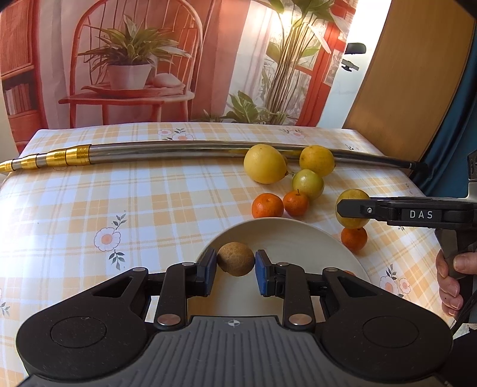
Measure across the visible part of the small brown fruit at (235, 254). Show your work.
True size ≈ 2.3 cm
Edges: (235, 242), (235, 276)
Size in the image = 276 - 242 = 34 px
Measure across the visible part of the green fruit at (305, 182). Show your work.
True size ≈ 4.7 cm
Edges: (294, 175), (322, 192)
Size in the image = sqrt((322 - 294)^2 + (192 - 175)^2) = 33 px
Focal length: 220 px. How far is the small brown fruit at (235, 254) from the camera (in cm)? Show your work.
Distance = focal length * true size / size in the image = 220 * 2.3 / 34 = 14.9 cm
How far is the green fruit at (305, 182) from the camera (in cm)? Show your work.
Distance = focal length * true size / size in the image = 220 * 4.7 / 33 = 31.3 cm
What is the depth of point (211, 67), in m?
0.612
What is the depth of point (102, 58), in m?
0.481
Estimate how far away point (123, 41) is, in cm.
46.6
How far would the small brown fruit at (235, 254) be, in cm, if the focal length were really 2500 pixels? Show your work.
Distance = focal length * true size / size in the image = 2500 * 2.3 / 34 = 169.1 cm
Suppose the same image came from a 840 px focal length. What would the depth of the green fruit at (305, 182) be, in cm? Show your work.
Distance = focal length * true size / size in the image = 840 * 4.7 / 33 = 119.6 cm
